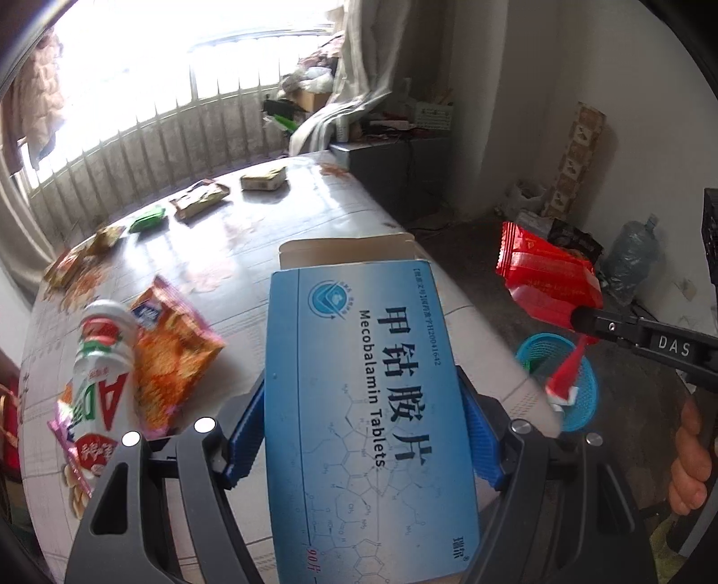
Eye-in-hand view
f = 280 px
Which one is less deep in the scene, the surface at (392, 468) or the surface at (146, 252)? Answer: The surface at (392, 468) is the nearer one.
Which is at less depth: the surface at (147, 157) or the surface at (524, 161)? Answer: The surface at (524, 161) is nearer the lens.
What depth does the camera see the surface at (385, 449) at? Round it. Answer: About 0.08 metres from the camera.
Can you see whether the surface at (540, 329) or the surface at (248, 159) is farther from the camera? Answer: It's the surface at (248, 159).
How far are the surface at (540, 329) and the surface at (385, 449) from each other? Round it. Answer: Best guess: 0.99 metres.
